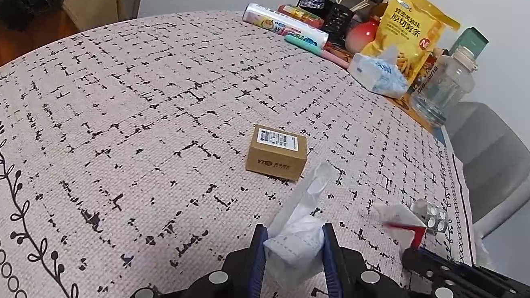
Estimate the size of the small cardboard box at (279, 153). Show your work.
True size ~ 4.7 cm
Edges: (249, 146), (306, 161)
Apparent size = sqrt((306 - 249)**2 + (161 - 146)**2) = 59 px
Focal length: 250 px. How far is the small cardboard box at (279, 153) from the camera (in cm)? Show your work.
Distance = focal length * true size / apparent size = 250 * 4.7 / 59 = 19.9 cm
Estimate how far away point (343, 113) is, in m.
0.36
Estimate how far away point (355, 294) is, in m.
0.07
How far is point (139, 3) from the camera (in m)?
1.23
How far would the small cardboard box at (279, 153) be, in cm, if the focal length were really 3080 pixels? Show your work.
Distance = focal length * true size / apparent size = 3080 * 4.7 / 59 = 245.4 cm
